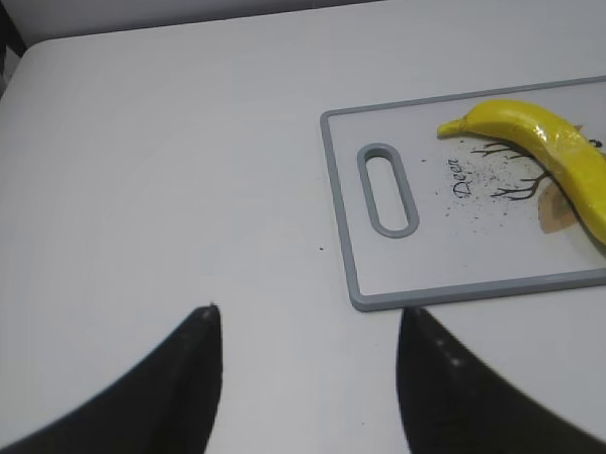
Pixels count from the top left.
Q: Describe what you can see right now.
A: A yellow banana lies on a white cutting board with a grey rim, on a white surface, with two dark gripper fingers at the bottom of the view.
Q: What depth does the camera see point (466, 122) at? I need it in cm. Format: JSON
A: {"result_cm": 46.1}
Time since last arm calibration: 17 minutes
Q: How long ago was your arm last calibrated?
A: 17 minutes ago
Q: How far off is point (498, 301) from whoever took this picture? I need it in cm. Format: JSON
A: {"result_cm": 36.8}
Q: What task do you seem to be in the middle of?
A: I seem to be moving toward, or away from, a cutting board with a banana on it, though the exact task isn't clear.
